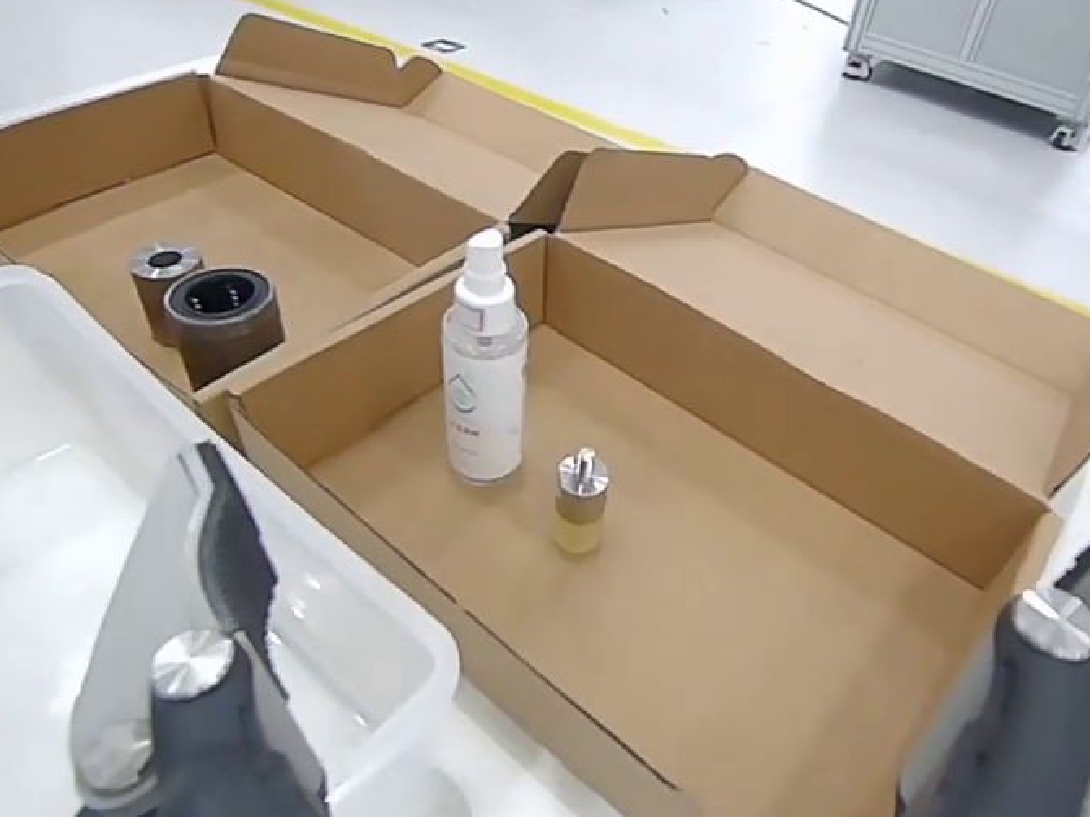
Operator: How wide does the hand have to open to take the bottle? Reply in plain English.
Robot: 1.5 inches or so.
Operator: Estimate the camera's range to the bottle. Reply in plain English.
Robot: Depth: 14.2 inches.
